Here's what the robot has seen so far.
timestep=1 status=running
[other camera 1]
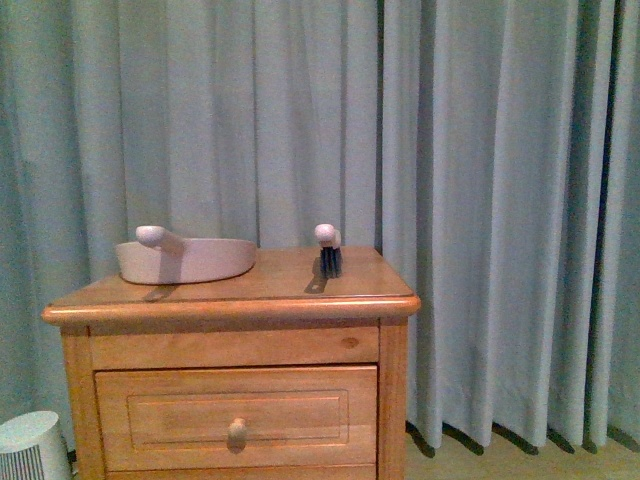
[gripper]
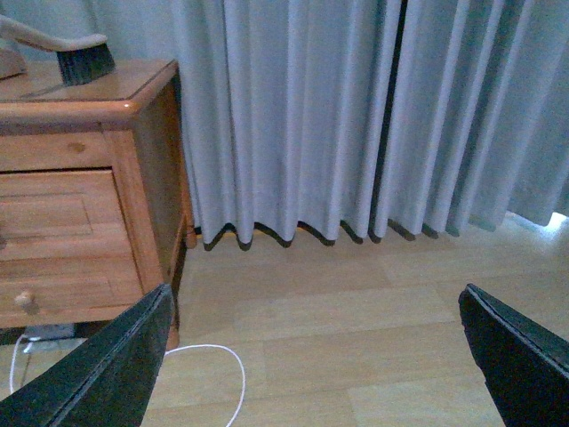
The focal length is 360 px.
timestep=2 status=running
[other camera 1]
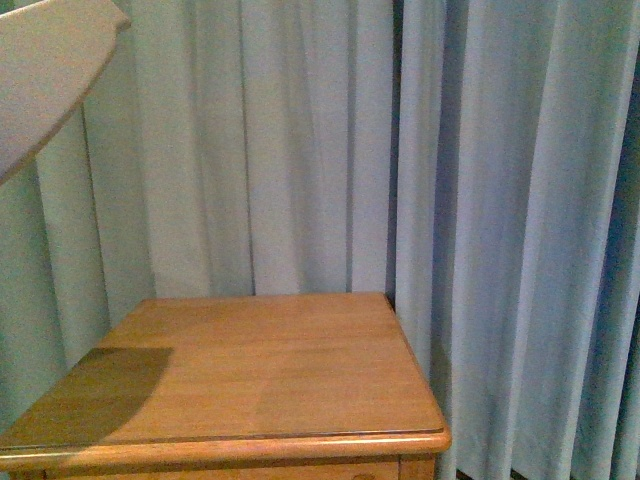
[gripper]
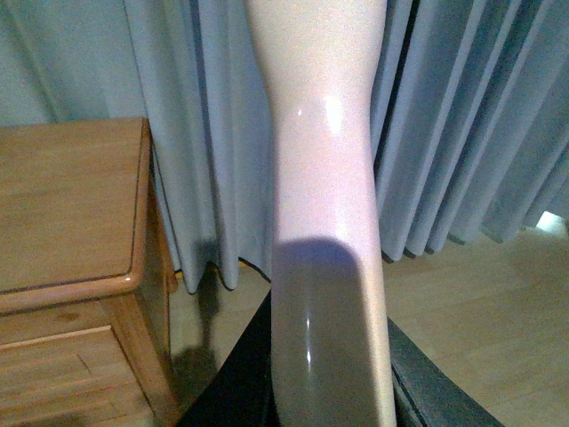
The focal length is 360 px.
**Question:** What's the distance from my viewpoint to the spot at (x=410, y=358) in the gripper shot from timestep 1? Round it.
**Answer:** 73 centimetres

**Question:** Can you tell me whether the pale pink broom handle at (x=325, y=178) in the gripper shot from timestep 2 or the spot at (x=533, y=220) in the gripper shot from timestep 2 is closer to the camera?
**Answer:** the pale pink broom handle at (x=325, y=178) in the gripper shot from timestep 2

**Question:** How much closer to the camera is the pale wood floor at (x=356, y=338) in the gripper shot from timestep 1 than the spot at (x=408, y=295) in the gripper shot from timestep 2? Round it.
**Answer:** 22 centimetres

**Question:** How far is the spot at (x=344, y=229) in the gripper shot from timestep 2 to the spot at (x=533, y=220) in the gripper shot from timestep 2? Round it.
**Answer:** 135 centimetres

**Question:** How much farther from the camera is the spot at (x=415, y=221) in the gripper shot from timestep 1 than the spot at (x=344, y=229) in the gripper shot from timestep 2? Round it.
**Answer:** 96 centimetres

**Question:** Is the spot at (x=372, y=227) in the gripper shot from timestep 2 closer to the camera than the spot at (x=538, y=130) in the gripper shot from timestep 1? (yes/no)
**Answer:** yes

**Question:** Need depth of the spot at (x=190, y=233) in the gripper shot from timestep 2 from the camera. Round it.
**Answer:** 86 centimetres

